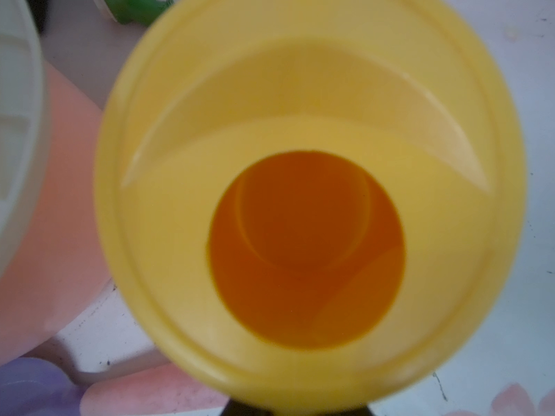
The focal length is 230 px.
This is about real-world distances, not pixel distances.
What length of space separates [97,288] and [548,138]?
34.9 centimetres

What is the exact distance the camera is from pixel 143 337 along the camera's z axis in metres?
0.166

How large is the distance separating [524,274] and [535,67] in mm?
164

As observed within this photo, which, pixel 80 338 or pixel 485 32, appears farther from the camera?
pixel 485 32

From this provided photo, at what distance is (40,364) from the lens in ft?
0.522

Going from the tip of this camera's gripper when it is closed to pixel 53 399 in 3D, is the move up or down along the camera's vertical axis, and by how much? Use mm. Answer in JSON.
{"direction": "down", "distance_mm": 63}

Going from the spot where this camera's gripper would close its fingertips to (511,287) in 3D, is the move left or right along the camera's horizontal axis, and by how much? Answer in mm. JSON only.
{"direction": "right", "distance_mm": 163}

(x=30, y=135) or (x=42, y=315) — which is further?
(x=42, y=315)

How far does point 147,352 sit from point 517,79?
1.141 ft

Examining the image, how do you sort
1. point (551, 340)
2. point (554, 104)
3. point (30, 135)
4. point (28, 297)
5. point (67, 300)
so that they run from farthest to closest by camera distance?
point (554, 104) → point (551, 340) → point (67, 300) → point (28, 297) → point (30, 135)

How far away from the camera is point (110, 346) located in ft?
0.546

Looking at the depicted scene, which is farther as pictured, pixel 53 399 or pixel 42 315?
pixel 53 399

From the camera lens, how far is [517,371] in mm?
151

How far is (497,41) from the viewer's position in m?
0.188

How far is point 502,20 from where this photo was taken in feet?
0.625

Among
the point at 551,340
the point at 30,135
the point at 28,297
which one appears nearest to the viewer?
the point at 30,135

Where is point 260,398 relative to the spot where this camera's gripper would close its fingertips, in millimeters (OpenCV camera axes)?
(-11, -4, -37)

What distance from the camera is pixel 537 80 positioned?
181 mm

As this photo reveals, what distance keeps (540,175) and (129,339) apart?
12.78 inches

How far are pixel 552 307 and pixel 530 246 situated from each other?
4.1 cm

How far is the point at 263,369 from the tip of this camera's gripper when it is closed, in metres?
0.048

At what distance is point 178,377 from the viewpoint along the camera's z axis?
0.157m

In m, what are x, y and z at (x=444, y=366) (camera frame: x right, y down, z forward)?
(0.114, 0.100, 0.154)

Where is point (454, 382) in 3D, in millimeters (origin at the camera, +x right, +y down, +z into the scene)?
(120, 110, 152)

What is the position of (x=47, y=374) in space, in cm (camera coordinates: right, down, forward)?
(-14.5, 9.8, 16.0)

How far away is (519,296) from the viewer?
158mm

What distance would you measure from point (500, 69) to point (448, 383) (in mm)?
235
